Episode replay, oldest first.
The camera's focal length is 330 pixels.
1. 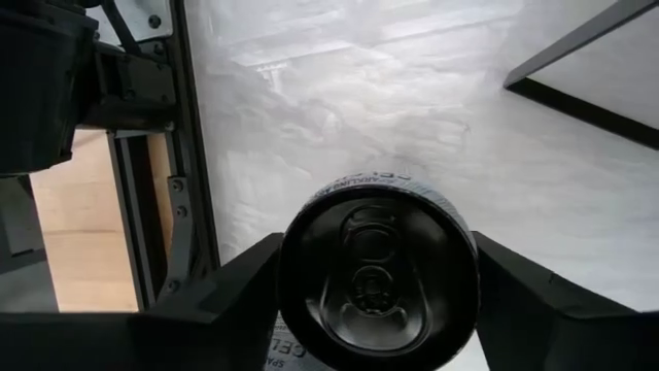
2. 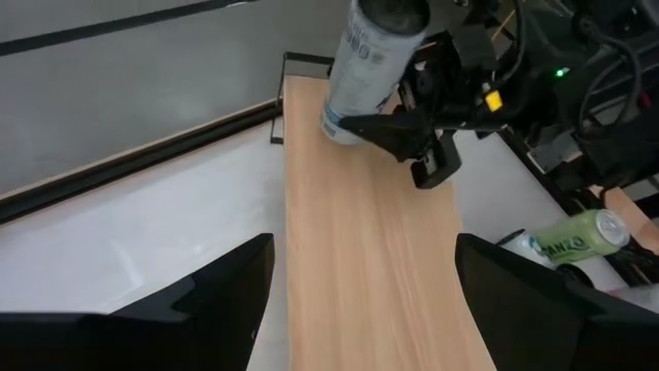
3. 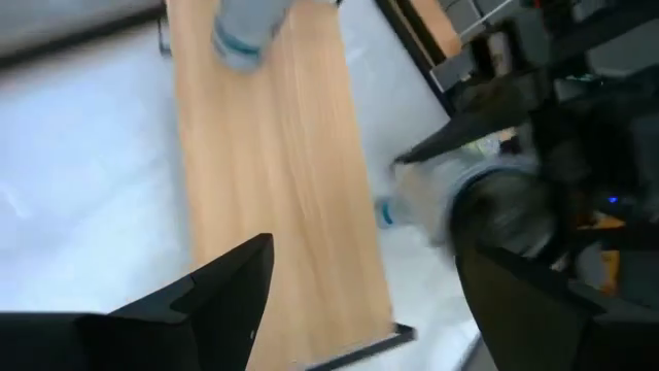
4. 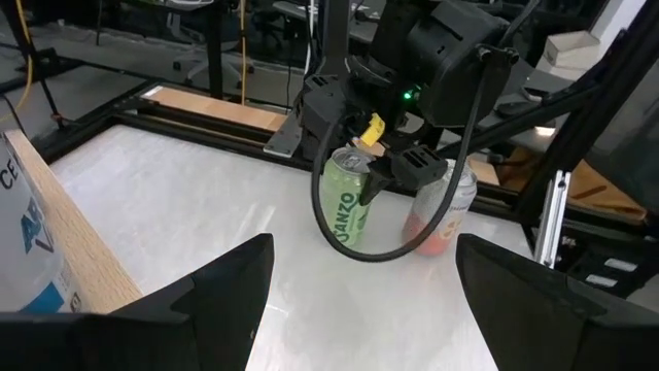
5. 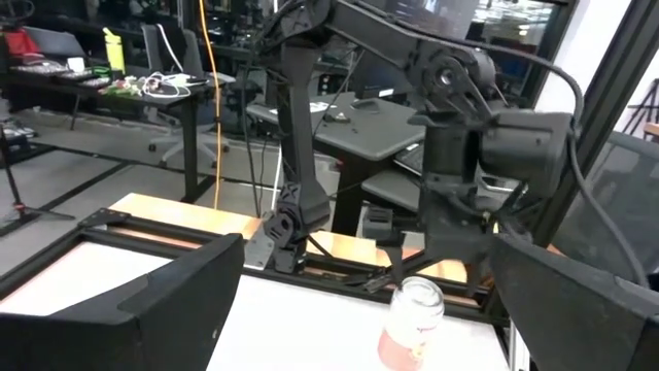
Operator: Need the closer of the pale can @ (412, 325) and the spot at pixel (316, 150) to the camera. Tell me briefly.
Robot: Closer: the pale can @ (412, 325)
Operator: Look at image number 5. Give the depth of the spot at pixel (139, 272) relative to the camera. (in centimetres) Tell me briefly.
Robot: Maybe 53.8 centimetres.
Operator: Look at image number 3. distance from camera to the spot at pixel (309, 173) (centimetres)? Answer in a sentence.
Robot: It's 35.3 centimetres away.
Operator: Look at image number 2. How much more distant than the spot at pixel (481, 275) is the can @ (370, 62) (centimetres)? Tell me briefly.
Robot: 15.9 centimetres, approximately.
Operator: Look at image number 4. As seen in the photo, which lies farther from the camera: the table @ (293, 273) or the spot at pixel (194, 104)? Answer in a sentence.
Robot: That's the spot at pixel (194, 104).
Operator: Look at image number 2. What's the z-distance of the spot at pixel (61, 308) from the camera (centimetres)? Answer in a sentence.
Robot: It's about 36.5 centimetres away.
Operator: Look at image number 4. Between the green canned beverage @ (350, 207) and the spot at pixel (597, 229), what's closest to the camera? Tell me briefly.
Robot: Closer: the green canned beverage @ (350, 207)
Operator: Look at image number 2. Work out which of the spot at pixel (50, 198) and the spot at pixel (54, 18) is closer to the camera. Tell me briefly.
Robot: The spot at pixel (50, 198), by the look of it.
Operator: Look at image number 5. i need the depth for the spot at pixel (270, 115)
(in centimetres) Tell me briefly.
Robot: Around 93.6 centimetres.
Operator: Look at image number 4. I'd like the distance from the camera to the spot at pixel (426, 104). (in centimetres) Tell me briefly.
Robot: Looks like 23.9 centimetres.
